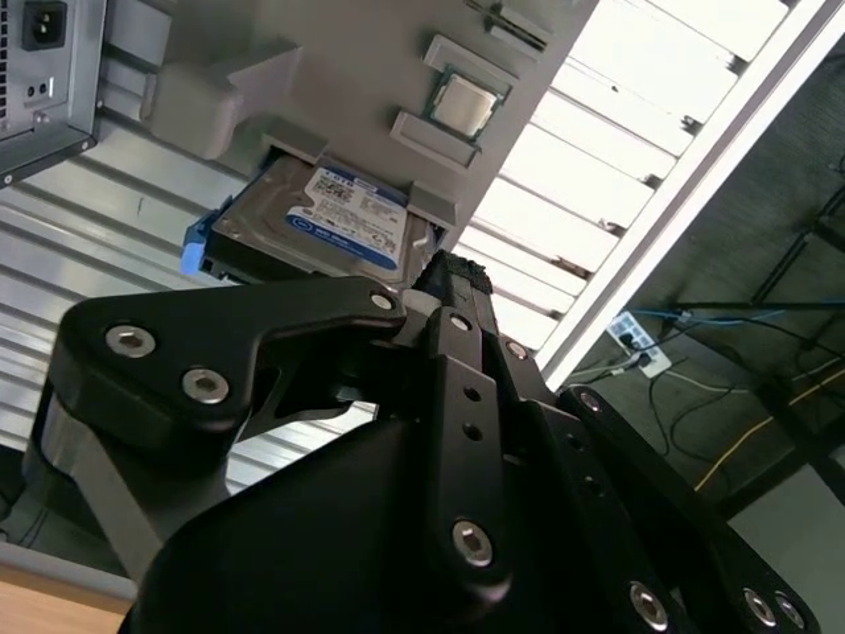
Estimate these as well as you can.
> Can I get the width of the small silver chip seen at (465, 106)? (in millimetres) A rough figure will do. Digits only.
35
